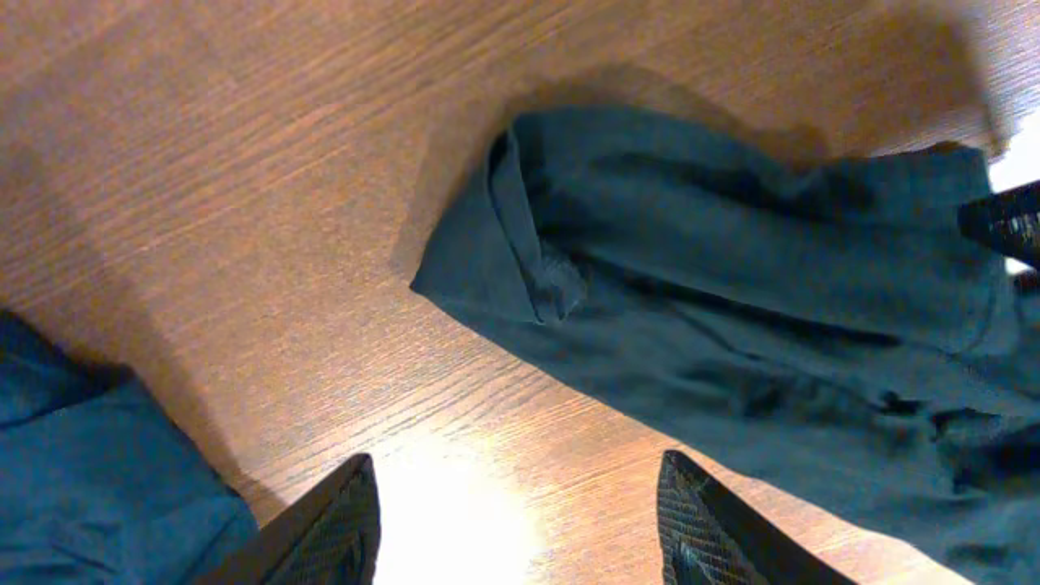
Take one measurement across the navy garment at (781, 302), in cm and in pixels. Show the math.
Actual size ~ 17.2 cm
Endpoints: (712, 455), (847, 161)
Size in pixels = sqrt((847 - 712)**2 + (455 - 161)**2) = 324 px
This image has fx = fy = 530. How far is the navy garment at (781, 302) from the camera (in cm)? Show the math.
Depth = focal length * actual size / size in pixels = 530 * 17.2 / 324 = 28.1 cm
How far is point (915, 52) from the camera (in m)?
0.242
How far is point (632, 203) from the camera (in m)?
0.265
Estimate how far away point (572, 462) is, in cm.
31.4
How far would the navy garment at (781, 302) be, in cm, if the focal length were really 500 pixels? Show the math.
Depth = focal length * actual size / size in pixels = 500 * 17.2 / 324 = 26.5 cm
